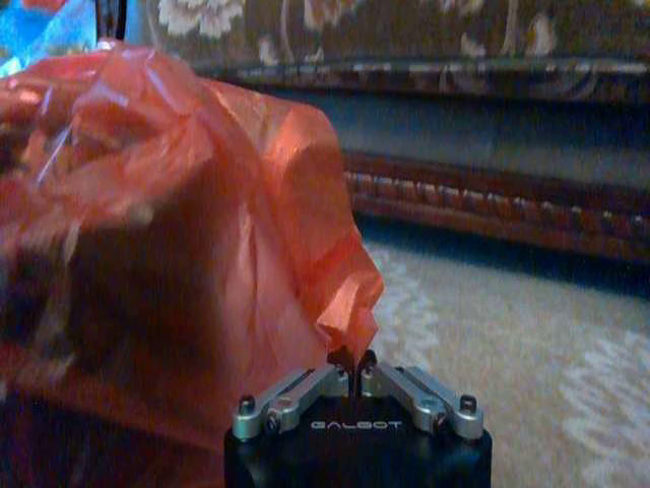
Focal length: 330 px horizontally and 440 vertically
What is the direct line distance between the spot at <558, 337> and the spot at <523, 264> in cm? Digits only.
17.9

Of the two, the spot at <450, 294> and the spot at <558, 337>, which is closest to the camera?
spot at <558, 337>

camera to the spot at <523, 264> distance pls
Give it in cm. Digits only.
65.4

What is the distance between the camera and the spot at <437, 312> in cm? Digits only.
54.1

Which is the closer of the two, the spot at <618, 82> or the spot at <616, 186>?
spot at <618, 82>

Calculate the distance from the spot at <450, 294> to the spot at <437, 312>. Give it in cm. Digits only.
5.7

